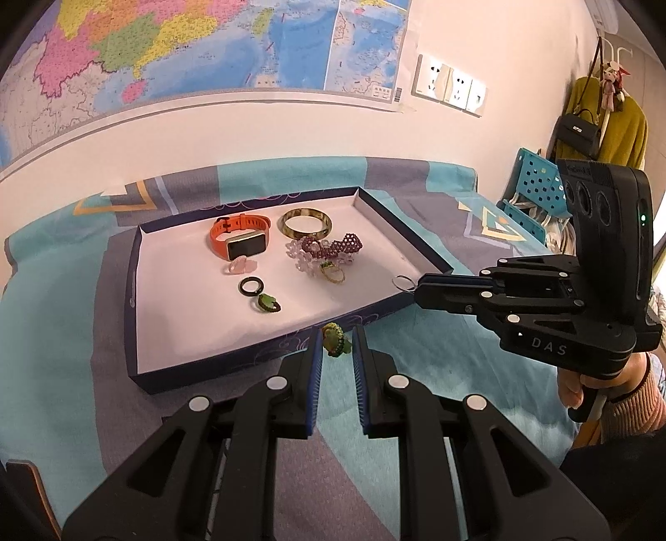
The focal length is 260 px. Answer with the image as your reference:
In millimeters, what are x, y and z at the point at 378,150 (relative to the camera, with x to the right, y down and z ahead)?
(81, -223, 439)

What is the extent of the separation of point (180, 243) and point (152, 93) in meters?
0.21

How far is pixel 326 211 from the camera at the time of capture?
1.122 feet

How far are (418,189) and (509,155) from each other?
473 millimetres

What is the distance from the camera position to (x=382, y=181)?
0.46 m

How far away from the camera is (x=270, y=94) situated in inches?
11.45

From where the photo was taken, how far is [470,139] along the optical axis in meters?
0.53

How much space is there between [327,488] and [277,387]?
0.349ft

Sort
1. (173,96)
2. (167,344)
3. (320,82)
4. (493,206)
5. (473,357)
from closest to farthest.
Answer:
(167,344)
(473,357)
(173,96)
(320,82)
(493,206)

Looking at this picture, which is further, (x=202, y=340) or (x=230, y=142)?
(x=230, y=142)

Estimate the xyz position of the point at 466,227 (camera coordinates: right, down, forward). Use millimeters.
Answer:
(221, -70, 386)

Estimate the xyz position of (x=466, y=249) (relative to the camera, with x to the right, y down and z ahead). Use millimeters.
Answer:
(191, -29, 337)

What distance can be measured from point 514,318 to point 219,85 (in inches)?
15.34

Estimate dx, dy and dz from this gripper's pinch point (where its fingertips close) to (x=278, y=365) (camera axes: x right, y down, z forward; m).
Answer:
(-0.042, 0.038, 0.048)

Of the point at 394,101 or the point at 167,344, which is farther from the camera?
the point at 394,101

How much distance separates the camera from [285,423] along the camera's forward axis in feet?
0.21

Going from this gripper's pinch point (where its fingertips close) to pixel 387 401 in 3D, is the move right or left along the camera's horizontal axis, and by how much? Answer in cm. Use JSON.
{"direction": "right", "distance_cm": 1.7}

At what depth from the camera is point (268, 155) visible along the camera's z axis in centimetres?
35.6

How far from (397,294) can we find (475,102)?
0.56m

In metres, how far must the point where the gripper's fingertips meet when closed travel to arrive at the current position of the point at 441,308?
0.07

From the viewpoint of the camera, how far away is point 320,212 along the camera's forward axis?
1.061ft

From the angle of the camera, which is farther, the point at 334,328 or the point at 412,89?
the point at 412,89

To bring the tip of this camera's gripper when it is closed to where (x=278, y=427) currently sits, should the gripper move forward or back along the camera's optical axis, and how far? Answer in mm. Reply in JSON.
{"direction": "back", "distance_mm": 65}

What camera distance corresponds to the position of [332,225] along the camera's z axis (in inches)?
12.64

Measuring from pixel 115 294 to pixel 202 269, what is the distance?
0.332 ft

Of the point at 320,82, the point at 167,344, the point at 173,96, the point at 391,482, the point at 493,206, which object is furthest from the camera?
the point at 493,206

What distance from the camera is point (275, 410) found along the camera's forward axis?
0.229ft
